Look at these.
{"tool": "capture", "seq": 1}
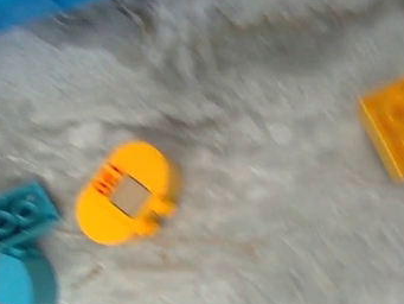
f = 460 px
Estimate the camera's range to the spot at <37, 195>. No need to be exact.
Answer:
~29 centimeters
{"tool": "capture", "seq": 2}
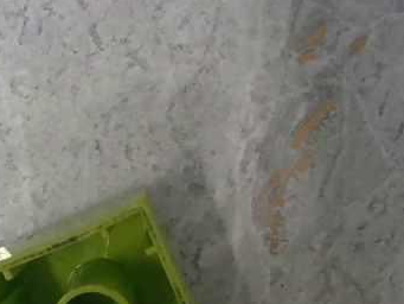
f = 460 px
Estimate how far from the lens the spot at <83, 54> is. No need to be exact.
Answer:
~9 centimeters
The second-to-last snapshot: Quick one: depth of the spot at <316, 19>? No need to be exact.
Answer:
~29 centimeters
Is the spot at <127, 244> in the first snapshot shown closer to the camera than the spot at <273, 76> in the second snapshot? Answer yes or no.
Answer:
no
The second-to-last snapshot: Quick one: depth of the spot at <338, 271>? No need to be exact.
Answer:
~26 centimeters
